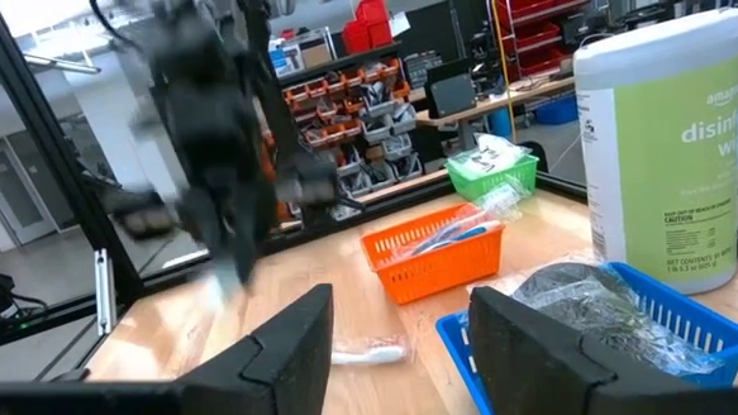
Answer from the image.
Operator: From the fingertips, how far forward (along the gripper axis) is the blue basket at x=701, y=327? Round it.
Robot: about 11 centimetres
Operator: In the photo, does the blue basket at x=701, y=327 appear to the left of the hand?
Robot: no
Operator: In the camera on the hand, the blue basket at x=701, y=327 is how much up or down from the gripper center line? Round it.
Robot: down by 8 centimetres
